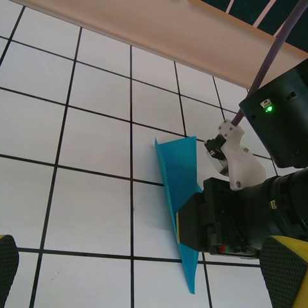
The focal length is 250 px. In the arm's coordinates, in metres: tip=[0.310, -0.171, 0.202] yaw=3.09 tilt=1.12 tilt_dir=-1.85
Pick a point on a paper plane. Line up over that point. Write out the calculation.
Paper plane: at (178, 169)
Going straight down, the gripper lands at: (52, 296)
Error right in the image ≈ 0.143 m
Error up in the image ≈ 0.167 m
Image right, in the arm's axes = (cos(yaw), sin(yaw)) = (cos(3.09), sin(3.09)) = (-0.999, 0.052)
Image up, in the arm's axes = (-sin(yaw), cos(yaw)) = (-0.052, -0.999)
Move = error right · image right + error up · image up = 0.143 · (-0.999, 0.052) + 0.167 · (-0.052, -0.999) = (-0.152, -0.159) m
Target = tip + move = (0.310, -0.171) + (-0.152, -0.159) = (0.158, -0.330) m
Distance to move = √((-0.152)² + (-0.159)²) = 0.220 m
Lined up before the move (within 0.02 m)? 0.220 ≥ 0.02, so no
